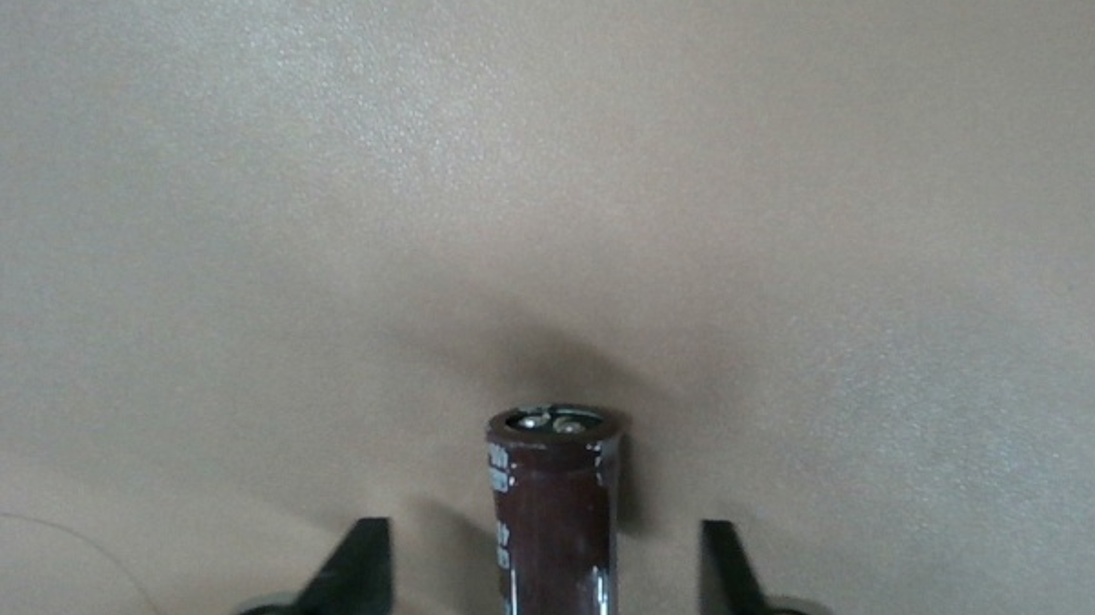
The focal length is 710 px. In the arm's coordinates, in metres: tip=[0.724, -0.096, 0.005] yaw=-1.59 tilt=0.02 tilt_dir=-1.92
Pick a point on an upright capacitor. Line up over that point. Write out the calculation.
Upright capacitor: pixel (555, 581)
Spot straight below the gripper: (543, 572)
Offset right in the image ~ 0.004 m
Offset up in the image ~ 0.007 m
Image right, in the arm's axes = (cos(yaw), sin(yaw)) = (cos(-1.59), sin(-1.59)) = (-0.019, -1.000)
Image up, in the arm's axes = (-sin(yaw), cos(yaw)) = (1.000, -0.019)
Move = offset right * image right + offset up * image up = 0.004 * (-0.019, -1.000) + 0.007 * (1.000, -0.019) = (0.007, -0.004) m
Goal = tip + move = (0.724, -0.096) + (0.007, -0.004) = (0.731, -0.100) m
Length of the move = sqrt(0.007**2 + (-0.004)**2) = 0.008 m
Lined up before the move (within 0.02 m)? 0.008 < 0.02, so yes
